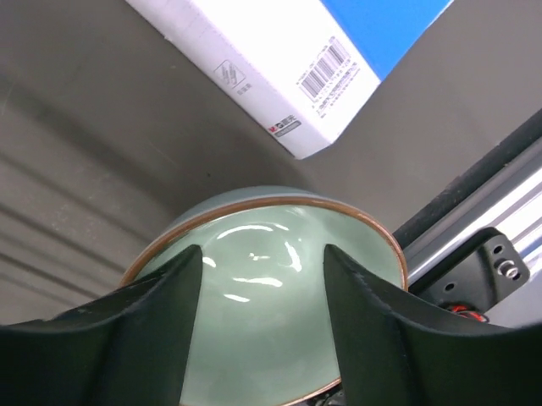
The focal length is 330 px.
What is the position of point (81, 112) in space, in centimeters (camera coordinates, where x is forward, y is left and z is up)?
(13.6, 7.8, 3.9)

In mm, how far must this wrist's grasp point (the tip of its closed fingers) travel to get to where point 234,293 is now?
34

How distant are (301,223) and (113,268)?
0.104 meters

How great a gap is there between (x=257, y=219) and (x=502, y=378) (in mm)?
120

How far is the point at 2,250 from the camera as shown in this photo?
0.157 metres

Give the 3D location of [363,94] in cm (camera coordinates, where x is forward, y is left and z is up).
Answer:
(14.6, -4.1, 4.9)

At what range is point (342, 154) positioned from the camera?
0.173m

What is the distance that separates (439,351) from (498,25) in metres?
0.174

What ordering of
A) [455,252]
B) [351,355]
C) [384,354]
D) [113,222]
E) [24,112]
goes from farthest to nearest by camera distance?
[455,252]
[113,222]
[24,112]
[351,355]
[384,354]

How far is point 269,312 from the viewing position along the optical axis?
0.169 metres

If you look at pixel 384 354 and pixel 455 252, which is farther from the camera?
pixel 455 252

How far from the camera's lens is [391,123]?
0.559 feet

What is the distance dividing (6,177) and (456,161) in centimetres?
22.8

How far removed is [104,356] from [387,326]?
5.6cm

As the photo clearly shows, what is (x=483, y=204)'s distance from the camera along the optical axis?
8.74 inches

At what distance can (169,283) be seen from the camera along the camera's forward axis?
0.099 meters

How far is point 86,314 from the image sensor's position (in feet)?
0.241

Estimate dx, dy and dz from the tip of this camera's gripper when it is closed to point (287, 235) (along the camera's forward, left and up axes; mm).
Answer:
(10, -12, 6)

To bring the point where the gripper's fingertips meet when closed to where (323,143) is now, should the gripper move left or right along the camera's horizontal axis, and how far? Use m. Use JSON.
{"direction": "right", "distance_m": 0.028}

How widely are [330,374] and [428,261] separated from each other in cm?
11.2

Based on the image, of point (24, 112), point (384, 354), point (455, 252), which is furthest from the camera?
point (455, 252)

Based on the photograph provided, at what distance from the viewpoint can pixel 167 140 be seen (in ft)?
0.490

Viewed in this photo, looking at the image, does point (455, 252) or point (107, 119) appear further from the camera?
point (455, 252)

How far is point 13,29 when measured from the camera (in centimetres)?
11.8

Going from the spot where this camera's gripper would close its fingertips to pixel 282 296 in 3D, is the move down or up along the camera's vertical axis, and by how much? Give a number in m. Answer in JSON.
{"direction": "down", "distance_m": 0.026}

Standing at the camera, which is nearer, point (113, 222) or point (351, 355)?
point (351, 355)

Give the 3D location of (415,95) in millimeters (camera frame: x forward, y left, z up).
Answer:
(165, -72, 56)
